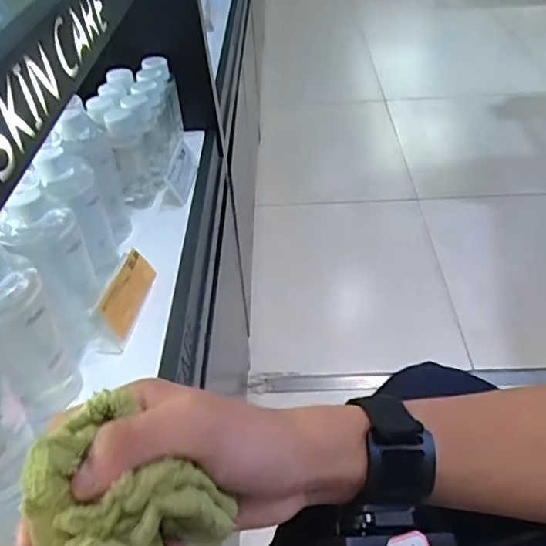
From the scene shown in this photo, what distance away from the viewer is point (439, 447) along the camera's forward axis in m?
0.298

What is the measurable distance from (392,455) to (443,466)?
0.105ft

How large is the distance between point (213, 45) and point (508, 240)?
878 millimetres

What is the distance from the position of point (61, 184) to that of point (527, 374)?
0.883m

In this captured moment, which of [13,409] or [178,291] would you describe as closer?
[13,409]

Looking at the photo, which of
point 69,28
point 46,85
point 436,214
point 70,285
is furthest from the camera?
point 436,214

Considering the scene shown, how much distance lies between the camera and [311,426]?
0.285 meters

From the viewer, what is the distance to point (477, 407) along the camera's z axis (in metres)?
0.320

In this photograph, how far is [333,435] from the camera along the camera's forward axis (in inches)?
11.25

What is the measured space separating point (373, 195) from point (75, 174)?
4.556 feet

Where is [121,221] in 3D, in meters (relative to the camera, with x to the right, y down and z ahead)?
(-0.155, -0.052, 0.591)

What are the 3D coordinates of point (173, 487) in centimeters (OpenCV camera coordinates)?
(-4.0, 8.6, 23.4)

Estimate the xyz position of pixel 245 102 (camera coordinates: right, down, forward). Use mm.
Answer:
(-70, -440, 1493)

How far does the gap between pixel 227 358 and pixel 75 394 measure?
0.614 meters

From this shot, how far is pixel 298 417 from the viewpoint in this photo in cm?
28.7

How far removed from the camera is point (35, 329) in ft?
1.312

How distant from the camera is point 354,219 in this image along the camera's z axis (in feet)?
4.500

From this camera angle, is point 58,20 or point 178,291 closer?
point 58,20

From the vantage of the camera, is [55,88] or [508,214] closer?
[55,88]

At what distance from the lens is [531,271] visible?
1476mm

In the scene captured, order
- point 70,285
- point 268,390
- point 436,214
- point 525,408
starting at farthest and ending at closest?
point 436,214 → point 268,390 → point 70,285 → point 525,408

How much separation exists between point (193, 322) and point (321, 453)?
272 millimetres

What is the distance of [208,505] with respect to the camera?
0.797ft
